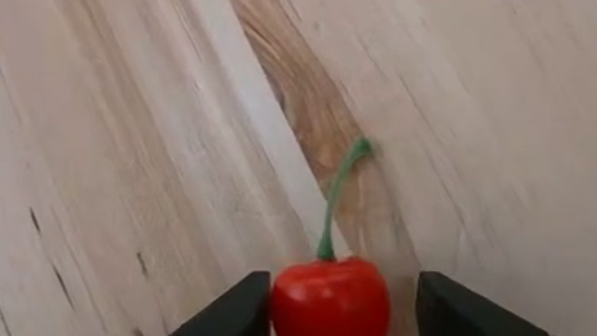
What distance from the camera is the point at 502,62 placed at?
0.127 m

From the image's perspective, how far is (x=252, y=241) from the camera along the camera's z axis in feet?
0.373

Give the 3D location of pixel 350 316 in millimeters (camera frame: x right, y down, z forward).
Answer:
(10, 28, 92)

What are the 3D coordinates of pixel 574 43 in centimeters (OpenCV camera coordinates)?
(7.1, -3.2, 12.9)

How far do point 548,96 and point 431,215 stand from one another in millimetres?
43

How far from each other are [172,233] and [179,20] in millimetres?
53

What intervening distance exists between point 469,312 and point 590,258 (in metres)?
0.052

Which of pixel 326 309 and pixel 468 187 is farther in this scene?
pixel 468 187

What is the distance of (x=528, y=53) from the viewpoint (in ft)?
0.420

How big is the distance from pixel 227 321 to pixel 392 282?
0.048m

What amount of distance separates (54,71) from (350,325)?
93 millimetres

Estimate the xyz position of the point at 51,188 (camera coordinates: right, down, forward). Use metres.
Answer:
(-0.057, 0.005, 0.116)

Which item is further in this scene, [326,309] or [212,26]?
[212,26]

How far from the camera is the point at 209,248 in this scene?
113mm

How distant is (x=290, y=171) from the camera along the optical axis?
0.118 m

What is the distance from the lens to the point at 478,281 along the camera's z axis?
0.112m

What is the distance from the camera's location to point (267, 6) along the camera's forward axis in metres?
0.130

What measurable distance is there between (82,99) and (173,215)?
0.119 ft

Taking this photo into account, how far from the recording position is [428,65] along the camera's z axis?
12.6 centimetres

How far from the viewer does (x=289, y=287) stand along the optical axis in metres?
0.095
